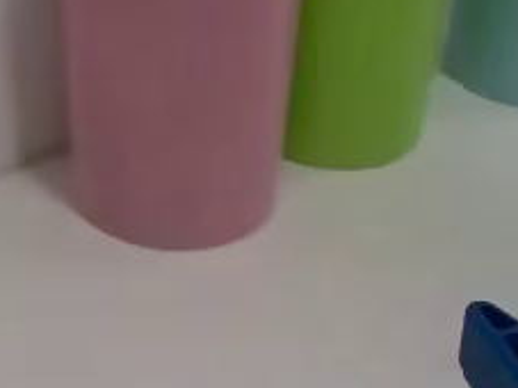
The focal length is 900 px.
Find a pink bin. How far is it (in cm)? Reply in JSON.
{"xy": [179, 21], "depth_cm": 52.8}
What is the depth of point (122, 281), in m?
0.573
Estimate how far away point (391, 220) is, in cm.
62.3
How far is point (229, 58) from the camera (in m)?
0.546
